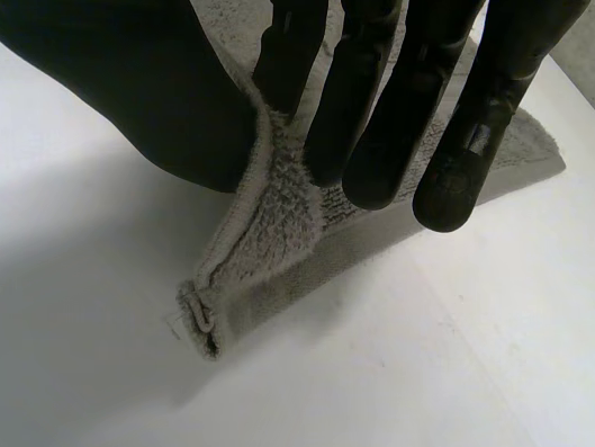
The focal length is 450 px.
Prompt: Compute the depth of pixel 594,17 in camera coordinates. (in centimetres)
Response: 57.0 cm

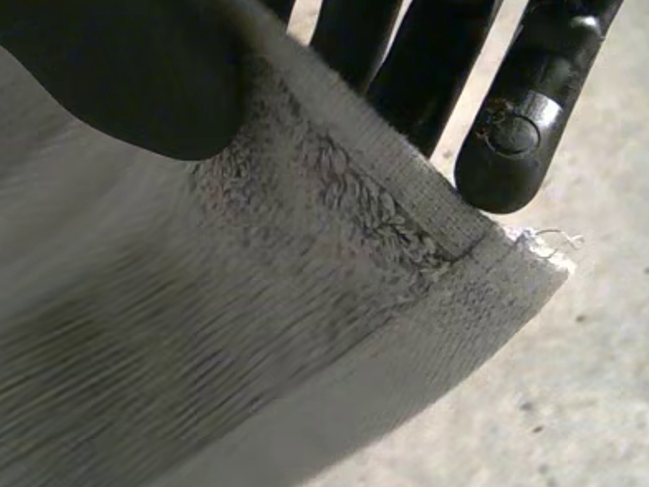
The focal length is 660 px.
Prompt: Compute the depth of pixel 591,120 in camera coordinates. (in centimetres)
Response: 88.3 cm

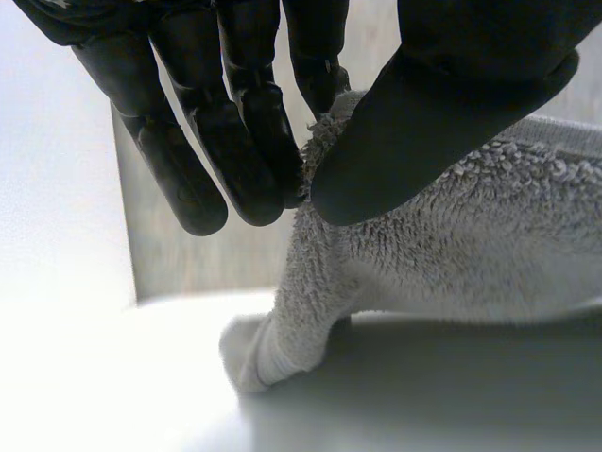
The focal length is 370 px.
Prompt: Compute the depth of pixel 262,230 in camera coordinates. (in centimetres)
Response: 63.3 cm

